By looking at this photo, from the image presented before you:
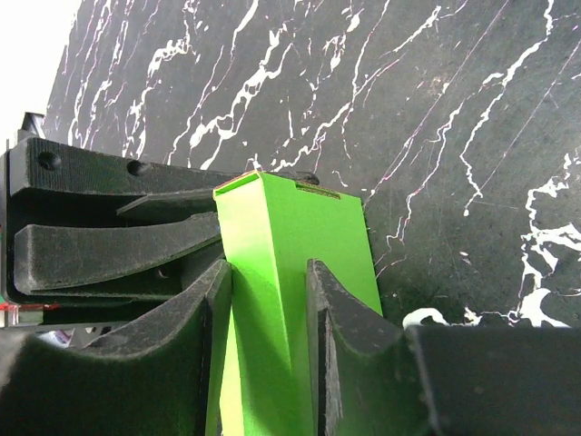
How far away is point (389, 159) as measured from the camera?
0.197 metres

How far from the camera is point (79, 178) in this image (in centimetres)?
15.0

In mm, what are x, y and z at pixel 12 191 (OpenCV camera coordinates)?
(-100, -10, 140)

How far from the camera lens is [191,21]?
12.78 inches

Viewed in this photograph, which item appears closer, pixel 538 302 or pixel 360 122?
pixel 538 302

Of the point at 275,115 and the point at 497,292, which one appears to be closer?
the point at 497,292

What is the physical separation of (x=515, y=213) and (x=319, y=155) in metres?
0.107

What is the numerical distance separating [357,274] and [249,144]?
0.418ft

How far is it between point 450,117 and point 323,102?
0.076 m

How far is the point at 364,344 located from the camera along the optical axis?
68 mm

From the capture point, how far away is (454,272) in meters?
0.173

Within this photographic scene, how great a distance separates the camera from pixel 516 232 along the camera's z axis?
15.8cm

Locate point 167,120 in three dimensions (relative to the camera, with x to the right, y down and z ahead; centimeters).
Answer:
(-10.6, -8.4, 33.8)

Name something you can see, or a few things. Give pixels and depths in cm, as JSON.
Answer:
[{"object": "paper box", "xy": [289, 218], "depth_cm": 15.2}]

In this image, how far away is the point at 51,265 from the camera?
13.3 centimetres

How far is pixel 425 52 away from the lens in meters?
0.189

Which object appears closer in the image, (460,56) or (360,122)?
(460,56)

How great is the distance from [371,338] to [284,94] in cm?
20.2
